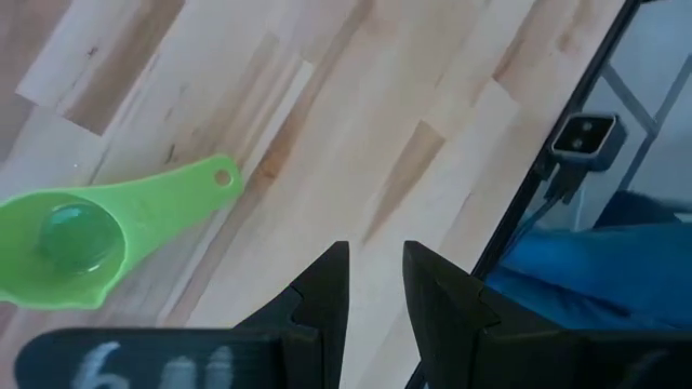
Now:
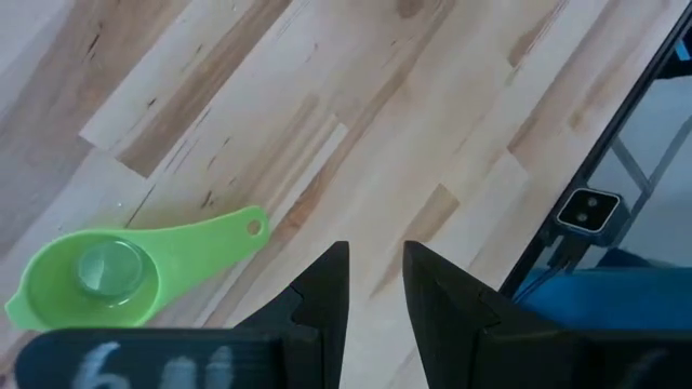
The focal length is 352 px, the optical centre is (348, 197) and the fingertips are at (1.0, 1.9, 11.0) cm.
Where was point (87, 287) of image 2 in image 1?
[50, 254]
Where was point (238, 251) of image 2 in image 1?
[210, 203]
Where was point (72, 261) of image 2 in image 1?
[30, 226]
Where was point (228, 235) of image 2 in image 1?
[195, 187]
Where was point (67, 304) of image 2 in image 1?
[32, 273]
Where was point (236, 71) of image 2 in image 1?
[182, 11]
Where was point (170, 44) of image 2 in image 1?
out of view
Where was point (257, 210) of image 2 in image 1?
[225, 159]
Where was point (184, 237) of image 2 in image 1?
[145, 190]
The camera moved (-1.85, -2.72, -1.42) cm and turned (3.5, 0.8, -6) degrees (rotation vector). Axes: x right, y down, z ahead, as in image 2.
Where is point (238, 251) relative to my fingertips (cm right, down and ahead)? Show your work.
Same point in image 1: (210, 203)
Lens distortion: small
Without the rotation = (210, 203) rotated by (-3.5, -0.8, 6) degrees = (203, 210)
Disparity in y = 210 - 251 = -41 px
Pixels from centre = 210 - 197 = 13 px
Depth = (focal length * move down - pixels from centre * move ahead) / disparity = (352 * (-2.72) - 13 * (-1.42)) / (-41) = (-957.44 - (-18.46)) / (-41) = -938.98 / (-41) = 22.9 cm
Right of the camera = (x - centre x) * depth / focal length = (238 - 348) * 22.9 / 352 = -7.2 cm
Down from the camera = (y - centre y) * depth / focal length = (251 - 197) * 22.9 / 352 = 3.5 cm
Offset = (right, down, depth) - fingertips = (-7.2, 3.5, 22.9) - (1.0, 1.9, 11.0) = (-8.2, 1.6, 11.9) cm
Between the fingers? no
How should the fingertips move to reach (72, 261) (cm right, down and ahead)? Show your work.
Same point in image 1: (30, 226)
Lens distortion: small
Without the rotation = (30, 226) rotated by (-3.5, -0.8, 6) degrees = (17, 214)
Disparity in x = 17 - 72 = -55 px
Pixels from centre = 17 - 348 = -331 px
Depth = (focal length * move right - pixels from centre * move ahead) / disparity = (352 * (-1.85) - (-331) * (-1.42)) / (-55) = (-651.2 - 470.02) / (-55) = -1121.22 / (-55) = 20.4 cm
Right of the camera ≈ -16.3 cm
Down from the camera ≈ 3.8 cm
Offset = (right, down, depth) - fingertips = (-16.3, 3.8, 20.4) - (1.0, 1.9, 11.0) = (-17.3, 1.9, 9.4) cm
Between the fingers? no
